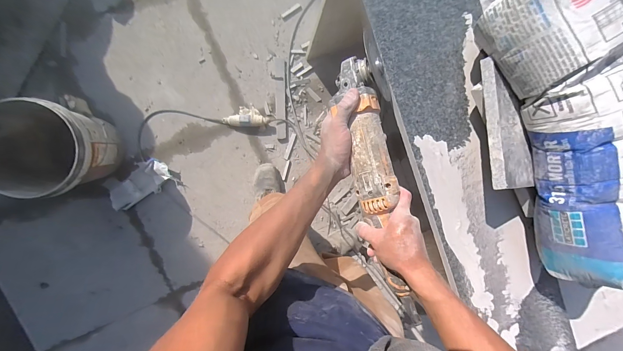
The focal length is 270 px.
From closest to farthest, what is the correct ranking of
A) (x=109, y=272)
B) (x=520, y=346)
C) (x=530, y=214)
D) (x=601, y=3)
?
(x=601, y=3) → (x=530, y=214) → (x=520, y=346) → (x=109, y=272)

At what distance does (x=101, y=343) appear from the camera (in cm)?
117.2

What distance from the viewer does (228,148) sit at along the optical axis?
1.128m

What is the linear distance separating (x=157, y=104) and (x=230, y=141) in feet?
0.997

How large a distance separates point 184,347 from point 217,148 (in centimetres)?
97.6

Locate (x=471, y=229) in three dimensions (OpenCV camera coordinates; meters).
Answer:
(0.295, 0.099, 0.492)

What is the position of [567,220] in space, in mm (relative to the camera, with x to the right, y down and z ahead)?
(372, 65, 388)

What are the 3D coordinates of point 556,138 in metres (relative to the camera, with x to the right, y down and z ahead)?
(0.346, -0.053, 0.377)

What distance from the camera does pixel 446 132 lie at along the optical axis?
47.2 cm

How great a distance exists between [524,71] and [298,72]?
2.939ft

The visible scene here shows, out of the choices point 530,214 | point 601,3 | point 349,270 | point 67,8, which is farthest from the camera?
point 67,8

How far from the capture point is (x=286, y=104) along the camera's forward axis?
1.143 m

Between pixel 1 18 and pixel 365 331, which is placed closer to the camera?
pixel 365 331

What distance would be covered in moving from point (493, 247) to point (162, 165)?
3.562 ft

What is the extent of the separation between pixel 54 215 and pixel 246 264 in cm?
106.2

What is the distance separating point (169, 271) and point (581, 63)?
1.368 metres

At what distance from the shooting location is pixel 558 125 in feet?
1.213

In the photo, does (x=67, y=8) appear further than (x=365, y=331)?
Yes

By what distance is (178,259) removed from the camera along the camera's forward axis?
1.148 meters

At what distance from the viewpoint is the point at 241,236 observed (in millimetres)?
354

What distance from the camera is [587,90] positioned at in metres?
0.340

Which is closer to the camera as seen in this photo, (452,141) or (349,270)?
(452,141)

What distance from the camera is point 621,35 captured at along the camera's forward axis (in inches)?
12.54
